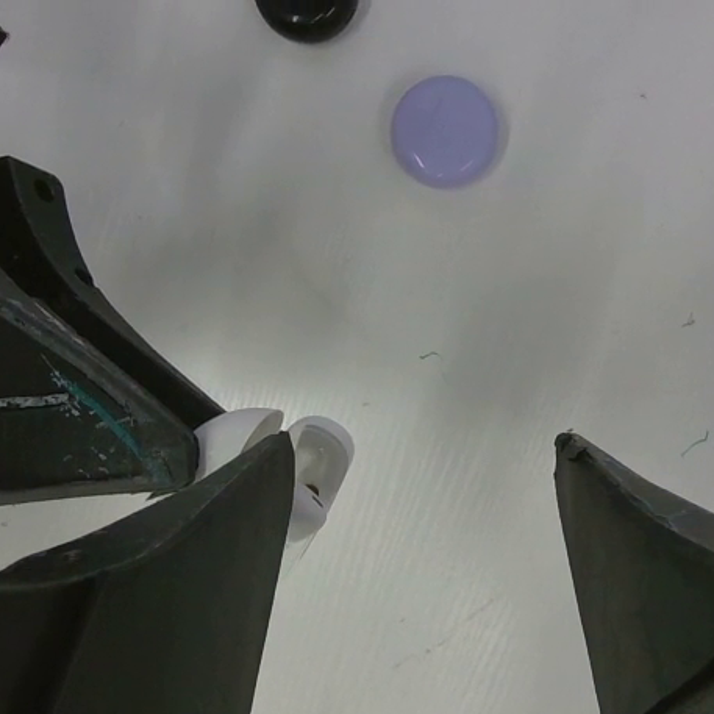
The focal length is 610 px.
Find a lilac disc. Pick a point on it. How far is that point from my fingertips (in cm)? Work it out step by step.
Where the fingertips would meet: at (423, 446), depth ≈ 14.9 cm
Lilac disc: at (447, 125), depth ≈ 26.9 cm
Ahead = object depth − fingertip depth = 26.9 − 14.9 = 12.0 cm
Right of the fingertips ≈ 0.9 cm
Down from the fingertips ≈ -12.8 cm
Straight-line distance = √(ahead² + right² + down²) = √(12.0² + 0.9² + (-12.8)²) = 17.6 cm
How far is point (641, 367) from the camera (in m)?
0.293
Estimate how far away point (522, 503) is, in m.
0.303
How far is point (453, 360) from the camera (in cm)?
29.8
